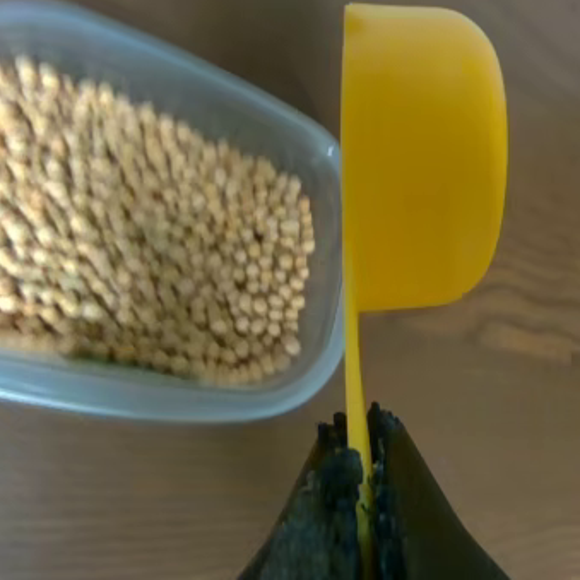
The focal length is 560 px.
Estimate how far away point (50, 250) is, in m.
0.180
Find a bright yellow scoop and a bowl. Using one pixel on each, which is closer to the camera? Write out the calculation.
Bright yellow scoop: pixel (423, 86), depth ≈ 10.9 cm
Bowl: pixel (4, 24), depth ≈ 16.2 cm
Compare the depths: 10.9 < 16.2
Answer: bright yellow scoop
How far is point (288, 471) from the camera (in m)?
0.282
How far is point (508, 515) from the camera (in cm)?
36.9
